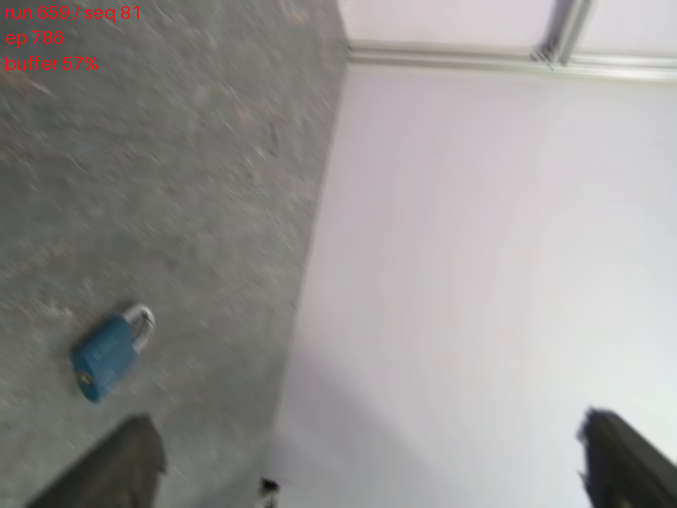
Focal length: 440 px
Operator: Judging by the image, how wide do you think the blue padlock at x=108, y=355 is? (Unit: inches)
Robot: 1.5
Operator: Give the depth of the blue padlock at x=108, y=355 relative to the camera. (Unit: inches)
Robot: 11.2
